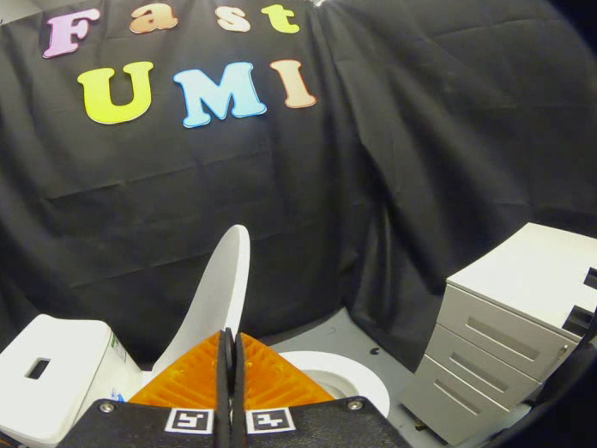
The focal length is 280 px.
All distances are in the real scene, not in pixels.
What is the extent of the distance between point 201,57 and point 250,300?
122.5cm

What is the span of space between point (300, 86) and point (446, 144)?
0.724 meters

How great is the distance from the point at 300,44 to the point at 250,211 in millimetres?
1066

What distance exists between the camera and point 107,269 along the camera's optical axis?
2.729ft

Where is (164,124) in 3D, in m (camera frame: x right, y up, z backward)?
(-0.500, 0.444, -0.930)

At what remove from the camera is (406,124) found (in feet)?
3.553

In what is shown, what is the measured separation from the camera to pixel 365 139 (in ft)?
3.878

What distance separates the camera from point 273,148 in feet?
3.723

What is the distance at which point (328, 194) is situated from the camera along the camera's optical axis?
4.149 ft

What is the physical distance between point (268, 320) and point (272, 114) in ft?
3.351

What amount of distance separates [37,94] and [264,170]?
40.88 inches

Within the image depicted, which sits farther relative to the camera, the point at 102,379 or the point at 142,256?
the point at 142,256

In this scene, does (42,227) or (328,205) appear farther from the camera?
(328,205)

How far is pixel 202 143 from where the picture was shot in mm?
1004

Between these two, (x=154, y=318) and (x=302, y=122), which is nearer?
(x=154, y=318)

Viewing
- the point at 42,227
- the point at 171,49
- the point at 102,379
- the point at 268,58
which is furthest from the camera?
the point at 268,58

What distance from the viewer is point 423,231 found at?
1078 mm

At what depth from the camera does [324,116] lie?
4.105ft

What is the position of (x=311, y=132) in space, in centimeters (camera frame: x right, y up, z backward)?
(7.5, 47.0, -121.7)

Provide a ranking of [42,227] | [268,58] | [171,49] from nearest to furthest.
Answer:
[42,227] < [171,49] < [268,58]

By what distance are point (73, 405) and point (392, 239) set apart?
47.82 inches

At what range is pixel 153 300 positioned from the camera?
92.4 centimetres

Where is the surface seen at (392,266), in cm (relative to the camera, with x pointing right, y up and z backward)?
(41.5, -20.8, -117.0)
